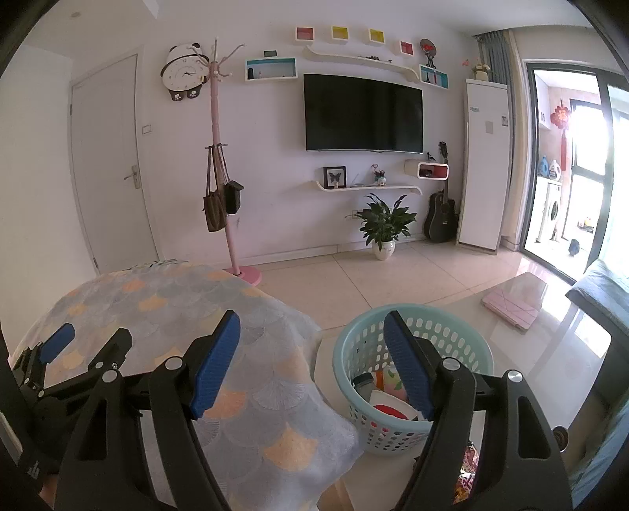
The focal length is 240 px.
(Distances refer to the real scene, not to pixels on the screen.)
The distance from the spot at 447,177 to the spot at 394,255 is 3.4 ft.
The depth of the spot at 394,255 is 6.8 ft.
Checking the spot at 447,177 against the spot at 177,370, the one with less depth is the spot at 177,370.
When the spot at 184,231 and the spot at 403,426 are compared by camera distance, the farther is the spot at 184,231.
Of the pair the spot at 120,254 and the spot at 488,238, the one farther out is the spot at 488,238.
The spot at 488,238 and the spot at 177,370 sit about 8.7 ft from each other.
